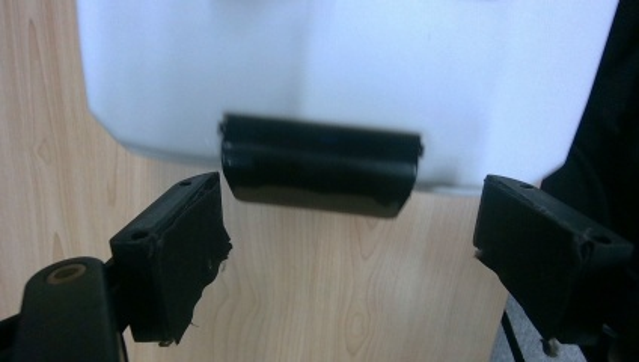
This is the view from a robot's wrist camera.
Q: Range to the spot at pixel <544, 249> in mm?
A: 73mm
Q: how far away is the spot at pixel <207, 320> from the camera in this shot
(Unit: mm)
A: 305mm
Q: Looking at this photo, what's the depth of the spot at pixel <324, 136> in mm?
A: 119mm
